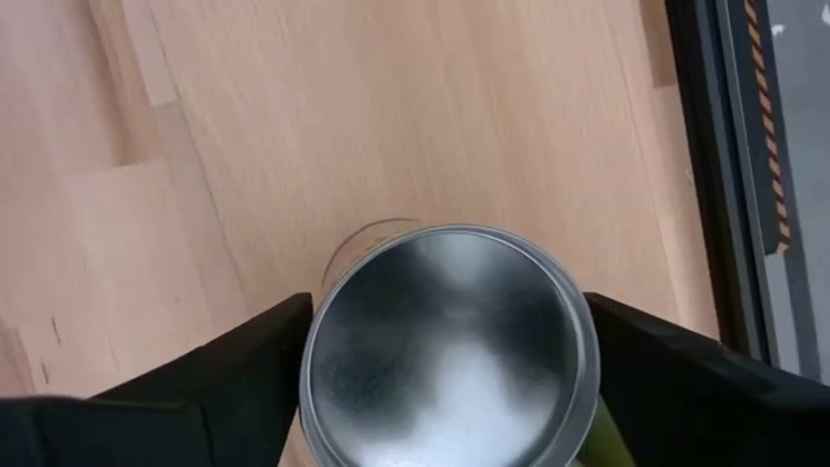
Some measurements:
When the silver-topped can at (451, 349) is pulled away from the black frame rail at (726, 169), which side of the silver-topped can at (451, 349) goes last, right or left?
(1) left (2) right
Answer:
2
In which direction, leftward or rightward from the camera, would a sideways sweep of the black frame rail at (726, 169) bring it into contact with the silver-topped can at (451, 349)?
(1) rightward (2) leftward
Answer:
2
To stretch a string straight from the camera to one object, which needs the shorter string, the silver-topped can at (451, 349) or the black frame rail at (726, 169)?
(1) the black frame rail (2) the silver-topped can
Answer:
2
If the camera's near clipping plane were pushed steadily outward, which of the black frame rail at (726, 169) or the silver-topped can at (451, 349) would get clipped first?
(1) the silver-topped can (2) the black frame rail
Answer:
1
